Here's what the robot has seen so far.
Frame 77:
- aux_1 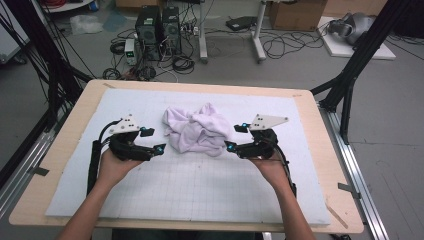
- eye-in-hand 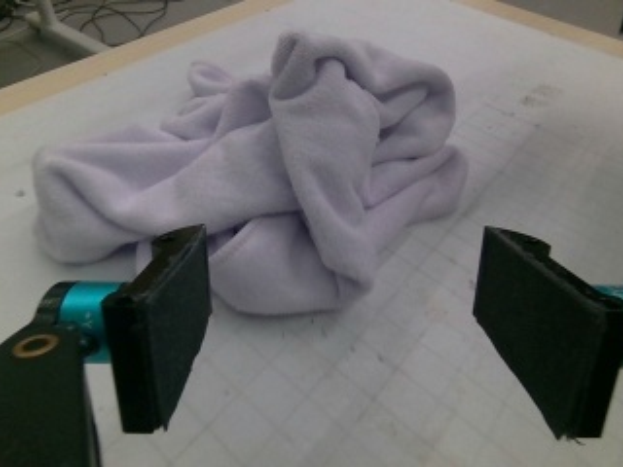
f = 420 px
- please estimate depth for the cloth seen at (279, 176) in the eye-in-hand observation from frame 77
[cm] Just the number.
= 20.4
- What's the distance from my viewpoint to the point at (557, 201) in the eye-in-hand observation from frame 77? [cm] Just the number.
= 29.2
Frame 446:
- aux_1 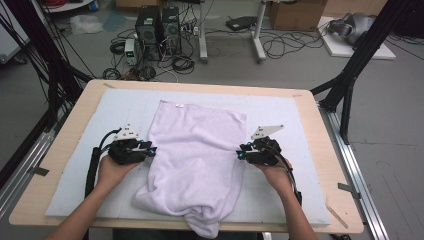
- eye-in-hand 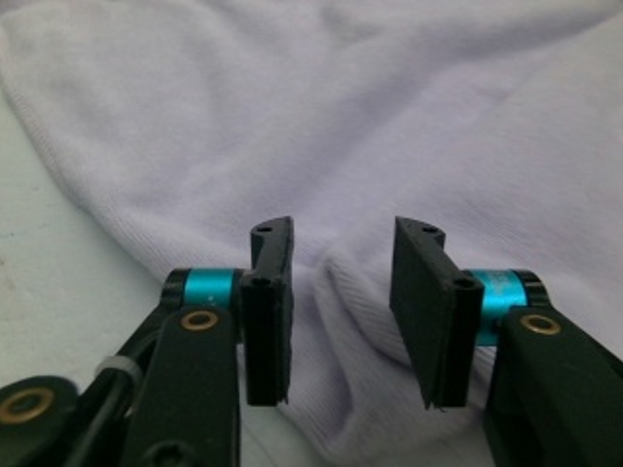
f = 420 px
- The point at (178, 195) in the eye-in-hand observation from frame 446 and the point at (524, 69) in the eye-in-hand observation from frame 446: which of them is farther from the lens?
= point at (524, 69) in the eye-in-hand observation from frame 446
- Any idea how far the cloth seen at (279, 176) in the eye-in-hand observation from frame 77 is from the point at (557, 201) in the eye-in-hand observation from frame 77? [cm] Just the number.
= 20.4
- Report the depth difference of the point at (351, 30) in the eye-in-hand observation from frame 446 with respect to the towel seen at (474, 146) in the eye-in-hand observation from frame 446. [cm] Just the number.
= 5.3
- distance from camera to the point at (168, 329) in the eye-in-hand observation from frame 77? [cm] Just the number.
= 7.8
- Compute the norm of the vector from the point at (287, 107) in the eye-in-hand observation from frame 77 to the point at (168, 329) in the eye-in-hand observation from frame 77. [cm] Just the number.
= 14.1
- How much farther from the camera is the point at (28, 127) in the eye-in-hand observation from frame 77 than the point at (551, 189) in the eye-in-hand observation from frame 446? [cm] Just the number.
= 13.6
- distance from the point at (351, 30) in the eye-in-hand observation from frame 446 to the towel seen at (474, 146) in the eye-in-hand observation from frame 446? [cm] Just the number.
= 10.4
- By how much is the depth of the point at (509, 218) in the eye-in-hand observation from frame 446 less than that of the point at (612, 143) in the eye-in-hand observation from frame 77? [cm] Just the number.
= 18.1
